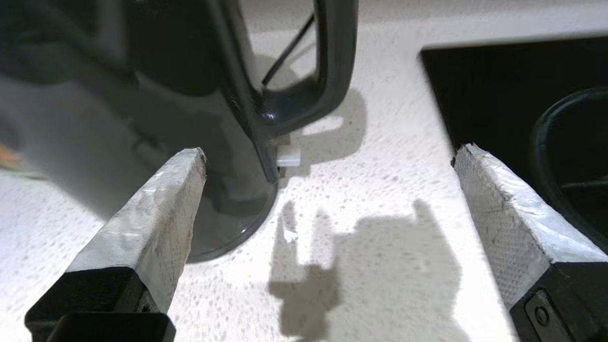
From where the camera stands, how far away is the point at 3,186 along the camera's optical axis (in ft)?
0.988

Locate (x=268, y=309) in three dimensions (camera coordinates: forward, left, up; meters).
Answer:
(0.240, 0.026, -0.101)

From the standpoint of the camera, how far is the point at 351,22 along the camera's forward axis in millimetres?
157

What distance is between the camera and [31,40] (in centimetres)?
10.3

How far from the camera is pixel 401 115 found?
12.98 inches

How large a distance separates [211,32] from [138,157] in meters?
0.067

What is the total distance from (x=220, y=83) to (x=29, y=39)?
7.2 centimetres

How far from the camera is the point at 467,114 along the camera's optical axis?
1.063 ft

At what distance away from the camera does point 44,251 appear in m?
0.269

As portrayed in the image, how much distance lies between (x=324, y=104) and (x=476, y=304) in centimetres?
18.0

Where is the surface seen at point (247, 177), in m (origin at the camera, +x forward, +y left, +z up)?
(0.226, 0.038, -0.005)

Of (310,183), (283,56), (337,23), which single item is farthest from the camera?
(283,56)

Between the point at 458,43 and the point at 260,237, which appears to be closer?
the point at 260,237

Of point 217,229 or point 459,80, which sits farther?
point 459,80

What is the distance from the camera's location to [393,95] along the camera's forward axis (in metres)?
0.343

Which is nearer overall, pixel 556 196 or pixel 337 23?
pixel 337 23

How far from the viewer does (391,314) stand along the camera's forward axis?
23.5cm

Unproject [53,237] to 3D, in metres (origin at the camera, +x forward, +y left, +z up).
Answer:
(0.275, 0.210, -0.056)

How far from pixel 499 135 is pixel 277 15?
0.267 metres

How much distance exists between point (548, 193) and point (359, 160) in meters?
0.158

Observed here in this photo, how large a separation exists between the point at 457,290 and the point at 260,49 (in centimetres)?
31.0

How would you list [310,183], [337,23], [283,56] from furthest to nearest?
[283,56], [310,183], [337,23]

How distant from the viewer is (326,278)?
0.821 ft
